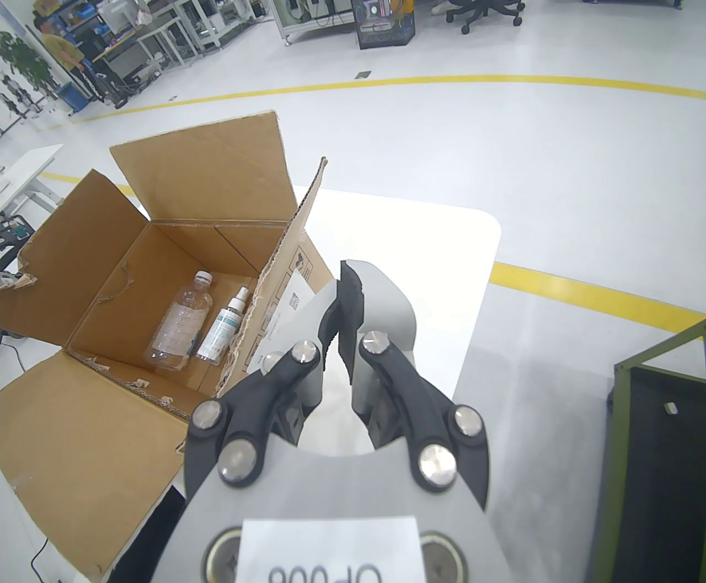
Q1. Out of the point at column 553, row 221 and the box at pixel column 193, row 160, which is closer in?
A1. the box at pixel column 193, row 160

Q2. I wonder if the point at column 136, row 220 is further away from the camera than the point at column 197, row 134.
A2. yes

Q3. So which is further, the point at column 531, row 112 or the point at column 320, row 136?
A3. the point at column 320, row 136

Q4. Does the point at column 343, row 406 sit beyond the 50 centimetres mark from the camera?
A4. no

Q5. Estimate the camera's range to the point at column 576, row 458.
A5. about 67.7 centimetres

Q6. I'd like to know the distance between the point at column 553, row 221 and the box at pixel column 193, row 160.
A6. about 130.6 centimetres

